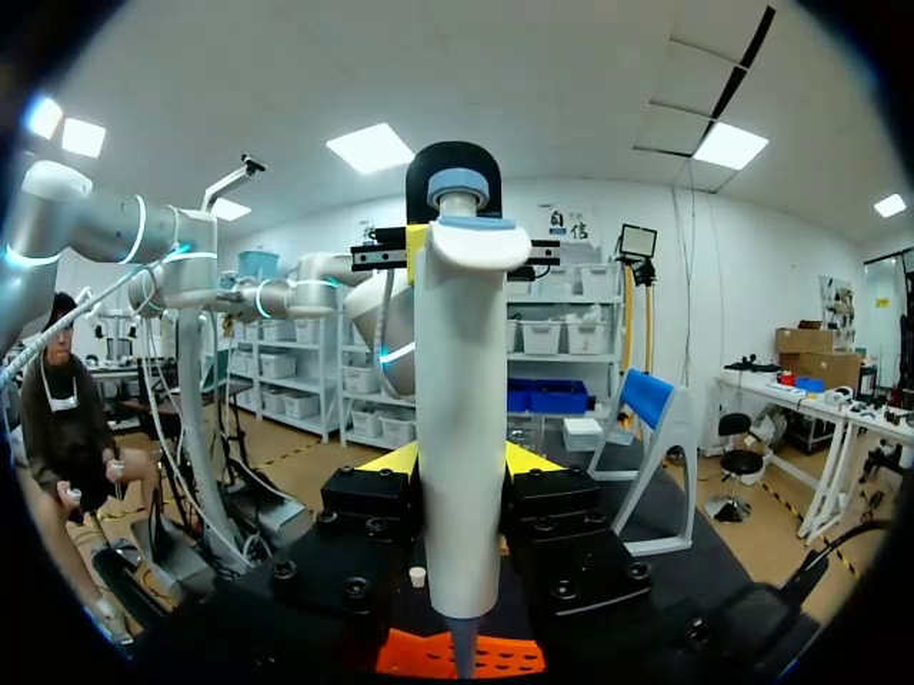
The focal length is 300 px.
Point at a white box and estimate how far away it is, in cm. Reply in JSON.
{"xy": [540, 334], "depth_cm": 203.8}
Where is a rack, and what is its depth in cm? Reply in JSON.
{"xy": [309, 364], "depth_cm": 329.6}
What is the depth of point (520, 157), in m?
2.297
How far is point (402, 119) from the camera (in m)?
1.784
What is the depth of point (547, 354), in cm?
205.3
